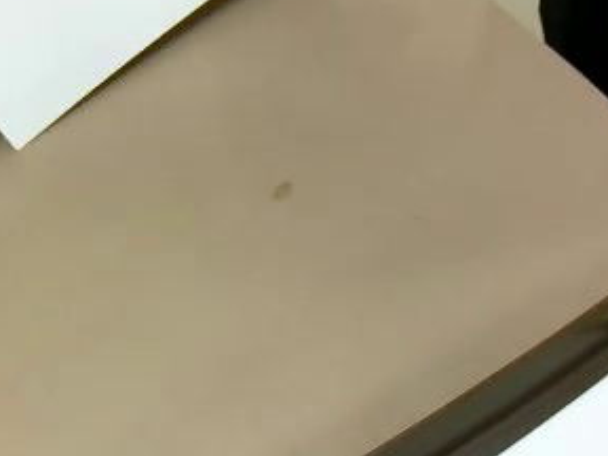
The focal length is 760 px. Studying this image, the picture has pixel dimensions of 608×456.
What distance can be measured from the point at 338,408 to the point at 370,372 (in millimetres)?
29

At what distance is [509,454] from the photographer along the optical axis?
40.9 centimetres

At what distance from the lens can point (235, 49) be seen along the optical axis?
2.070 feet

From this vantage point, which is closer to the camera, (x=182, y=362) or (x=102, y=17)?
(x=182, y=362)

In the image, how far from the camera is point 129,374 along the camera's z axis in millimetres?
486

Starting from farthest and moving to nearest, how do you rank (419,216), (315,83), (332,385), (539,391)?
(315,83)
(419,216)
(332,385)
(539,391)

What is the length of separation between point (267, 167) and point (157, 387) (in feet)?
0.590

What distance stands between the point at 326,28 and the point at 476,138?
0.169m

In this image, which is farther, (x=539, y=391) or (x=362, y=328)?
(x=362, y=328)

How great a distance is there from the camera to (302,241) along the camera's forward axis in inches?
20.36

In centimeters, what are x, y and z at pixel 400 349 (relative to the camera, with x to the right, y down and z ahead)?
(6.0, 7.3, 46.2)

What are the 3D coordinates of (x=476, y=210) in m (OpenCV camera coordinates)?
(0.116, -0.013, 0.505)

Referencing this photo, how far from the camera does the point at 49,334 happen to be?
515 mm

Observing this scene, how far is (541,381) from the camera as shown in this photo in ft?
1.387

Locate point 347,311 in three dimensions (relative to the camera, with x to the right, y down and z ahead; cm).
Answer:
(2.8, 5.2, 48.2)

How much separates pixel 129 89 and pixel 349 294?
10.93 inches

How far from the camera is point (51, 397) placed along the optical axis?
48.7cm

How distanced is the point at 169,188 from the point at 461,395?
27.1 cm

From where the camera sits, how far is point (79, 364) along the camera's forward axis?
1.636 feet

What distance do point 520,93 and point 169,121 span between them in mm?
273

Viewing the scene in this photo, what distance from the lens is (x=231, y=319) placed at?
1.621ft

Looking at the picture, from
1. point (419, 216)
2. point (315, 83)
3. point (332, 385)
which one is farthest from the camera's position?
point (315, 83)

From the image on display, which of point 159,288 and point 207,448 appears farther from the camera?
point 159,288
